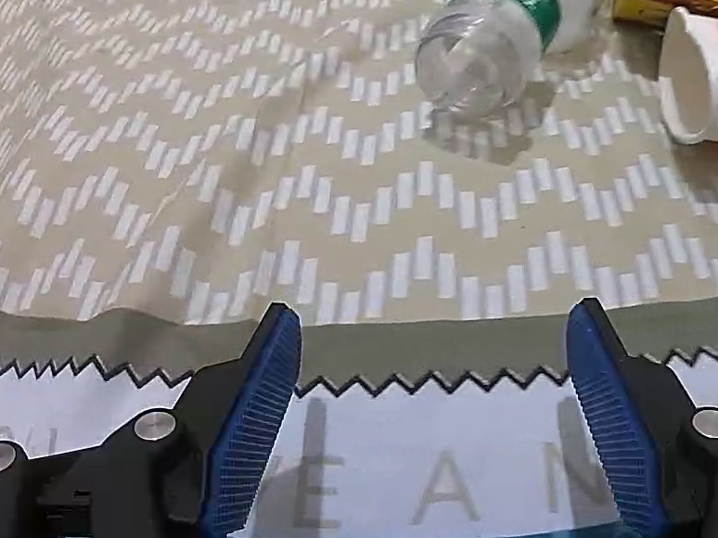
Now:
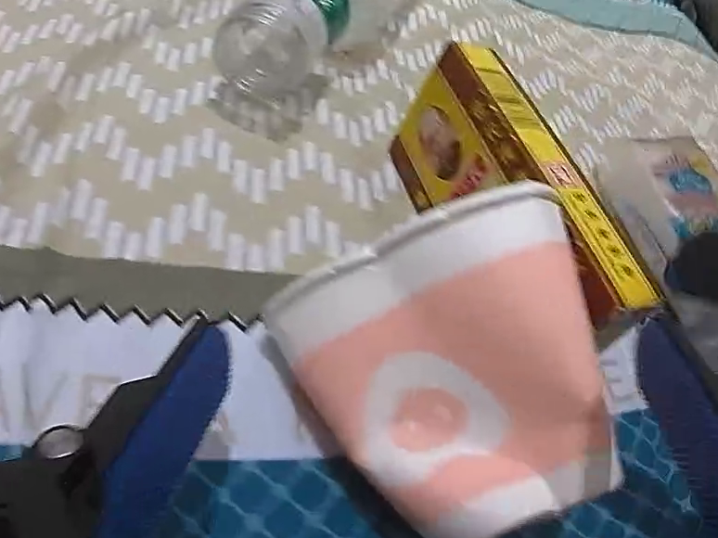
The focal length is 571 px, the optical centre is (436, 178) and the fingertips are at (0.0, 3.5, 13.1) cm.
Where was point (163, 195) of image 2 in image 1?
[381, 244]
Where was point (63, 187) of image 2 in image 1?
[266, 252]
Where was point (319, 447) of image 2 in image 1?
[573, 514]
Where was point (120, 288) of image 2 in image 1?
[339, 357]
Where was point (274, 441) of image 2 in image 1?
[523, 513]
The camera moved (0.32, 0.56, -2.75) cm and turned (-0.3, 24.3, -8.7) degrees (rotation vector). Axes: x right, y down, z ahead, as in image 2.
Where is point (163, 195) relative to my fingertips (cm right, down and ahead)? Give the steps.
Same point in image 1: (381, 244)
Lens distortion: too large to triangulate
Depth ~ 18.3 cm
Right of the camera ~ -9.5 cm
Down from the camera ~ 0.6 cm
From the fingertips = (right, down, depth) - fingertips = (-9.5, 0.6, 18.3) - (0.0, 3.5, 13.1) = (-9.5, -2.9, 5.2) cm
If I closed now, would that point be between the fingertips? no
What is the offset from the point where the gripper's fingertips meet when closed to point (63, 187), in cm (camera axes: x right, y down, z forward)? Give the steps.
Same point in image 1: (266, 252)
Lens distortion: too large to triangulate
Depth ~ 16.4 cm
Right of the camera ~ -12.7 cm
Down from the camera ~ 0.3 cm
From the fingertips = (right, down, depth) - fingertips = (-12.7, 0.3, 16.4) - (0.0, 3.5, 13.1) = (-12.7, -3.2, 3.3) cm
If I closed now, would that point be between the fingertips? no
